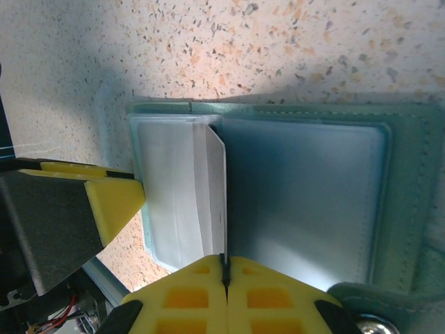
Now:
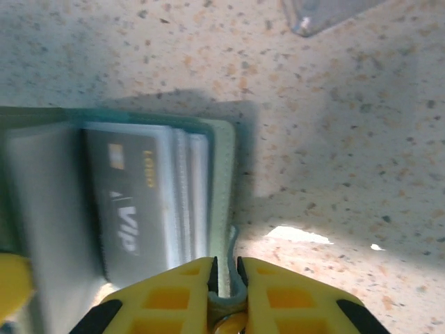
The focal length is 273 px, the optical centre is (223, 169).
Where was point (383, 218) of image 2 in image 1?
out of view
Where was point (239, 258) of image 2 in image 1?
on the gripper
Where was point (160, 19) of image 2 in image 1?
out of view
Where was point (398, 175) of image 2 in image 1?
out of view
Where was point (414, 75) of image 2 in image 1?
out of view
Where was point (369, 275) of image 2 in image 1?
out of view
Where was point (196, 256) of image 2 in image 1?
moved
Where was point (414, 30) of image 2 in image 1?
out of view
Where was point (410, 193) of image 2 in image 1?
out of view
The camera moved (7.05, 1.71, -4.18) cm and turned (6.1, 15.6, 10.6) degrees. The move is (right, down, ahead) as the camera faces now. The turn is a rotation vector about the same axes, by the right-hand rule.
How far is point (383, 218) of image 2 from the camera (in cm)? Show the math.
Match in image 1: out of view, so can't triangulate
Depth ~ 9.7 cm
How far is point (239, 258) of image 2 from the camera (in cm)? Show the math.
Match in image 1: it moves with the camera, so can't triangulate
Depth ~ 9.0 cm
